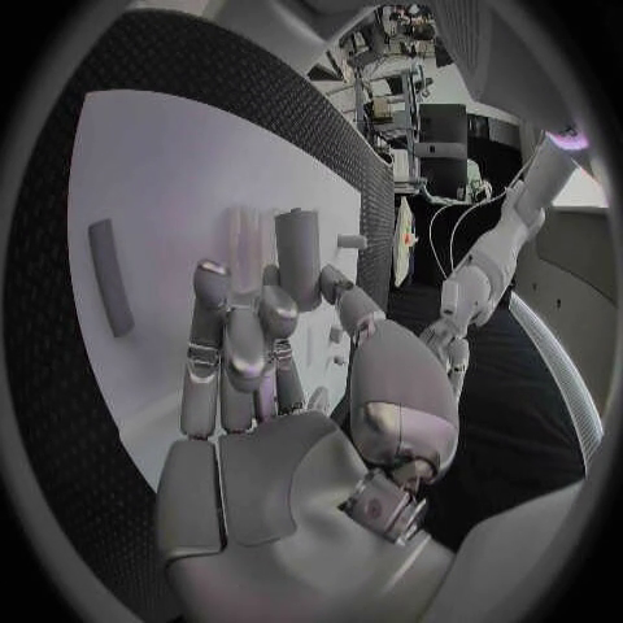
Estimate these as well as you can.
Q1. Is the spot at (352, 194) less than 130 millimeters out from the lens?
A1. No

Q2. What distance is the spot at (177, 238) from the camera at?
A2. Around 92 millimeters

Q3. Guess how far the spot at (194, 144) is from the lens.
A3. Around 85 millimeters

Q4. What's the range from the camera to the spot at (186, 255)?
A4. Around 100 millimeters

Q5. Find the distance between the spot at (261, 148) and the camera.
A5. Around 128 millimeters

Q6. What is the distance between the spot at (177, 238) and the spot at (261, 148), measured point to point?
A6. Around 97 millimeters

Q7. Along the viewing direction, how far away is the spot at (170, 414)?
A7. Around 102 millimeters

